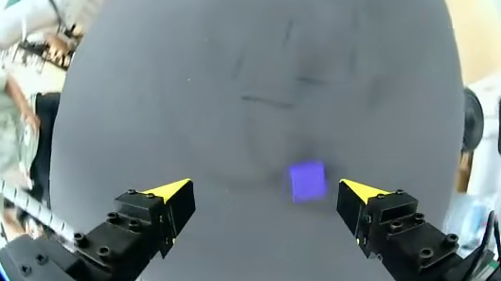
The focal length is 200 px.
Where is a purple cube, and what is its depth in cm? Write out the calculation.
Pixel: (307, 181)
Edges: (290, 184), (326, 179)
Apparent size = √((326 − 290)² + (184 − 179)²) = 36 px
True size ≈ 3.2 cm
Depth = focal length × true size / apparent size = 200 × 3.2 / 36 = 17.8 cm
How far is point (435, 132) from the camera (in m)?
0.202
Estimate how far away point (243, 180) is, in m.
0.197
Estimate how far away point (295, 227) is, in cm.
18.8
